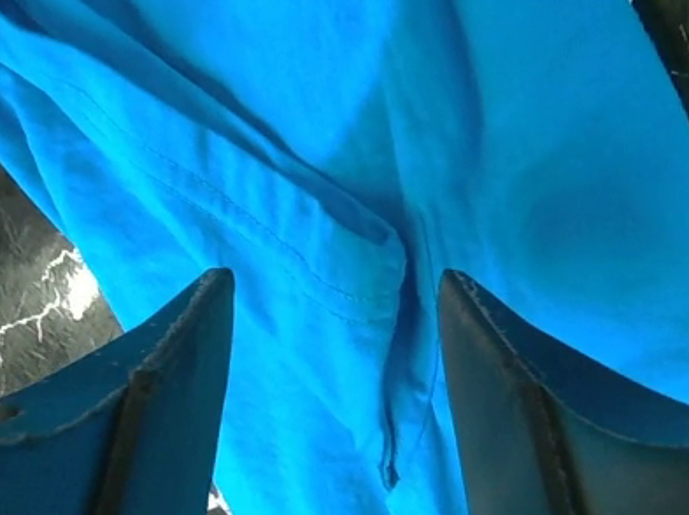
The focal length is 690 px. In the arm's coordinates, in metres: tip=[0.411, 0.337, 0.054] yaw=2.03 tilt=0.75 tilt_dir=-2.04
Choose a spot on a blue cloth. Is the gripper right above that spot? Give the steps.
Blue cloth: at (309, 41)
Going straight down, the gripper lands at: (376, 250)
Offset right in the image ≈ -0.024 m
Offset up in the image ≈ 0.049 m
Image right, in the arm's axes = (cos(yaw), sin(yaw)) = (cos(2.03), sin(2.03)) = (-0.443, 0.896)
Image up, in the arm's axes = (-sin(yaw), cos(yaw)) = (-0.896, -0.443)
Move = offset right * image right + offset up * image up = -0.024 * (-0.443, 0.896) + 0.049 * (-0.896, -0.443) = (-0.033, -0.043) m
Goal = tip + move = (0.411, 0.337) + (-0.033, -0.043) = (0.378, 0.294) m
Distance to move = sqrt((-0.033)^2 + (-0.043)^2) = 0.054 m
Lined up (within 0.02 m)? 0.054 >= 0.02, so no
